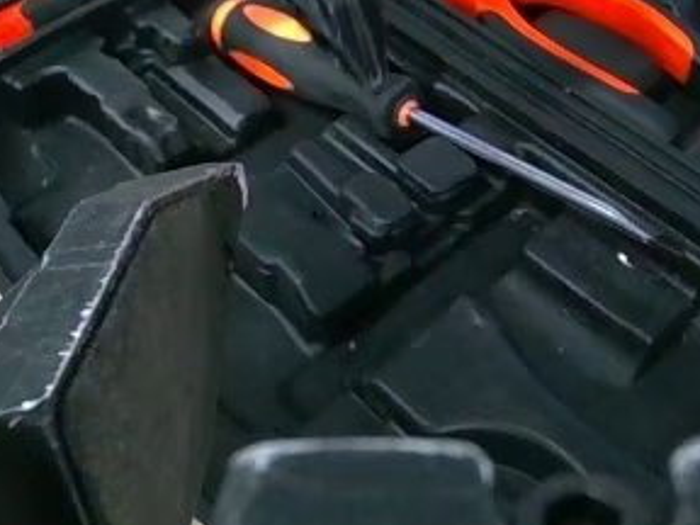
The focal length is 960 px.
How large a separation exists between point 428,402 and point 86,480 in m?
0.170

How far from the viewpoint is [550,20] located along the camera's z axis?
30.8cm

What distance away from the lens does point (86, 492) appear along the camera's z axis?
0.213 ft

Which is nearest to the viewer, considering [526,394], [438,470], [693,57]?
[438,470]

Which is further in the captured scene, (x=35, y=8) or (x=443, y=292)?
(x=35, y=8)

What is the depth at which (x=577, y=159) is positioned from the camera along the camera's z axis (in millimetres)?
266

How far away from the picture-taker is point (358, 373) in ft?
0.800

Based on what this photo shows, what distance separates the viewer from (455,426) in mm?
225

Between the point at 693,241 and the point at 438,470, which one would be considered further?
the point at 693,241

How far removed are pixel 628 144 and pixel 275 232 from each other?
0.329 feet

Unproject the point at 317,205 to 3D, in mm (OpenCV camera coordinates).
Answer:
(-8, -16, 271)

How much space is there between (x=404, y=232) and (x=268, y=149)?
2.26 inches

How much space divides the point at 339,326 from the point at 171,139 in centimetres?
8.2

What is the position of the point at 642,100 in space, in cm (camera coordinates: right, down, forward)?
(8.7, -4.8, 27.6)

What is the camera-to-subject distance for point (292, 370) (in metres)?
0.246

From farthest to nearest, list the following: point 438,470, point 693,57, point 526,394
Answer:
1. point 693,57
2. point 526,394
3. point 438,470

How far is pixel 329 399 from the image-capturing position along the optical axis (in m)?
0.240

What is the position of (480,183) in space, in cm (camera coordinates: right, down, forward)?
(3.7, -2.2, 26.7)

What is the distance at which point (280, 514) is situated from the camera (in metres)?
0.051

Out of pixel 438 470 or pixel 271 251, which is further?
pixel 271 251

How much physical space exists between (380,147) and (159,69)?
0.082 metres

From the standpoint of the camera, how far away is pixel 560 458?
215 mm
